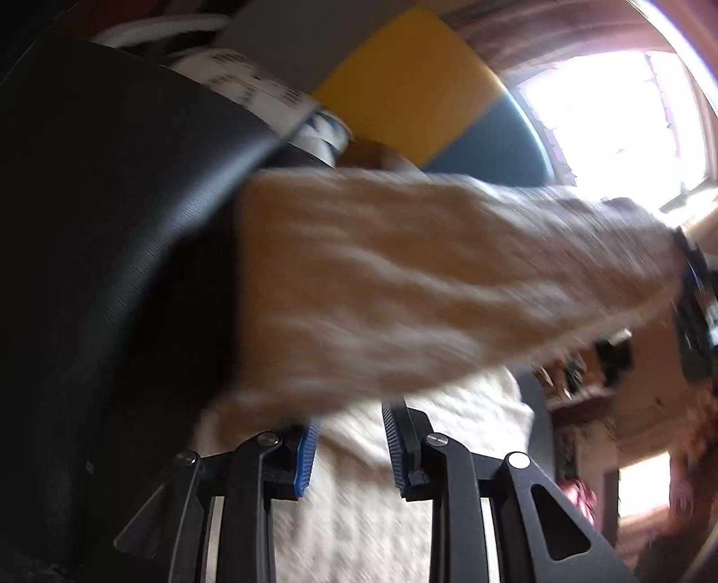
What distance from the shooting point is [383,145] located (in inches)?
27.68

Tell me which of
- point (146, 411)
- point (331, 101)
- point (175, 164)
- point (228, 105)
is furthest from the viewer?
point (331, 101)

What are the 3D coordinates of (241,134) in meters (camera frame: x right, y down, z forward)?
(-0.103, -0.164, 0.198)

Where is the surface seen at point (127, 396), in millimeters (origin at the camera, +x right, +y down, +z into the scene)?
(-102, 37, 88)

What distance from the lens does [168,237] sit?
12.8cm

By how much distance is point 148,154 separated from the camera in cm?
12.7

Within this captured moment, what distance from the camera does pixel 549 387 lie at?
1469 mm

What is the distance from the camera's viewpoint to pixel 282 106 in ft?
1.401

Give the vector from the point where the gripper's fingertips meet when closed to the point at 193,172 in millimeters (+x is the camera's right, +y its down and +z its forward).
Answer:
(-114, -135, 21)

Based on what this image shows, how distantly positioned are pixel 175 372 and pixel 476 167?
37.12 inches

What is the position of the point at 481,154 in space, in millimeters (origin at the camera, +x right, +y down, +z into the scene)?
(408, -512, 708)

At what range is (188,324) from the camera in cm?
12.1

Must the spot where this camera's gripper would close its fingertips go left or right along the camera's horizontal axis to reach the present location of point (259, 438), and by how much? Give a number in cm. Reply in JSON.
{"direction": "left", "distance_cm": 3.0}

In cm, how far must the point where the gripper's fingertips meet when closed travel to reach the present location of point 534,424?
59.8

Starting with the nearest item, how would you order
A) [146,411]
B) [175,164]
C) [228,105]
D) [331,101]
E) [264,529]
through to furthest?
[264,529] → [146,411] → [175,164] → [228,105] → [331,101]

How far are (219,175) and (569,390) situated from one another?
2229 millimetres

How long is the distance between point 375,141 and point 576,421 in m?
2.955

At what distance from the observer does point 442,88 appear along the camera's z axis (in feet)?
1.850

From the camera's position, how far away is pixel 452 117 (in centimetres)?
62.8

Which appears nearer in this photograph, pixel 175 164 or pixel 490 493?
pixel 490 493

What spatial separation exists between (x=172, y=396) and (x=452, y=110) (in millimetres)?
898

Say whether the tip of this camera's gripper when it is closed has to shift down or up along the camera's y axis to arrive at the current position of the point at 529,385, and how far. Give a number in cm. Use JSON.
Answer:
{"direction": "down", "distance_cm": 14.1}

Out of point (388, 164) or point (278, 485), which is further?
point (388, 164)

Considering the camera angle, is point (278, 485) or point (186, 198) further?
point (186, 198)

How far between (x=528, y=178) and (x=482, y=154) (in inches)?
8.66

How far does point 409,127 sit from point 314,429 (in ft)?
2.742

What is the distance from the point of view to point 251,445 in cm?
7.3
